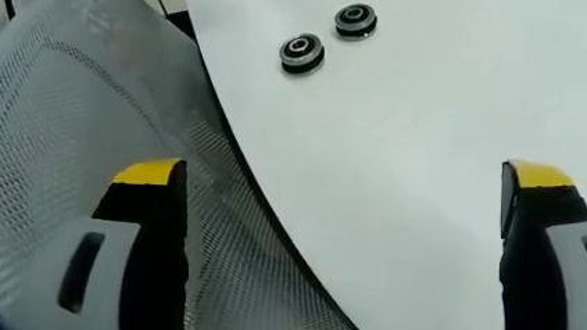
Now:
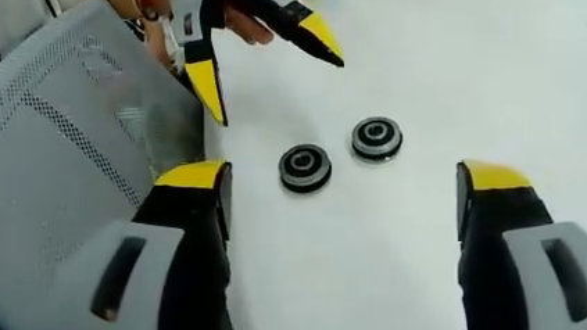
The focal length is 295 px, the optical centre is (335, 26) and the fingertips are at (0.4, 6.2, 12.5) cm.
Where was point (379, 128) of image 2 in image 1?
[356, 10]
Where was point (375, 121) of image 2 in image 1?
[352, 6]
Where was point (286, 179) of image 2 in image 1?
[286, 62]
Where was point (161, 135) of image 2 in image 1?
[165, 66]
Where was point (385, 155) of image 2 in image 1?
[363, 31]
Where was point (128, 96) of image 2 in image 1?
[131, 36]
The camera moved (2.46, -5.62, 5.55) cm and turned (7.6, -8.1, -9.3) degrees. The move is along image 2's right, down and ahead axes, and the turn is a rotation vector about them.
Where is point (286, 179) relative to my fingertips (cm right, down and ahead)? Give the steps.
Same point in image 1: (286, 62)
Lens distortion: too large to triangulate
Depth ≈ 20.8 cm
Right of the camera ≈ -3.8 cm
Down from the camera ≈ 12.1 cm
Offset = (right, down, depth) − fingertips = (-3.8, 12.1, 20.8) − (0.4, 6.2, 12.5) = (-4.2, 5.9, 8.3) cm
If I closed now, would that point be between the fingertips? no
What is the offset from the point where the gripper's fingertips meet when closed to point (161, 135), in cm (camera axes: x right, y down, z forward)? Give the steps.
Same point in image 1: (165, 66)
Lens distortion: too large to triangulate
Depth ≈ 25.2 cm
Right of the camera ≈ -18.0 cm
Down from the camera ≈ 11.3 cm
Offset = (right, down, depth) − fingertips = (-18.0, 11.3, 25.2) − (0.4, 6.2, 12.5) = (-18.4, 5.1, 12.7) cm
If I closed now, would that point be between the fingertips? no
